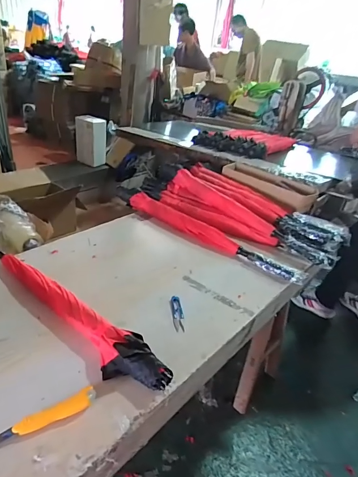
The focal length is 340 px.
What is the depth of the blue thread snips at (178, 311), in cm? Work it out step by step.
Edge pixels: (173, 295), (181, 331)
Physical size ≈ 9.0 cm
Size in pixels = √((181 − 173)² + (331 − 295)²) = 37 px
Depth = focal length × physical size / size in pixels = 340 × 9.0 / 37 = 82.7 cm
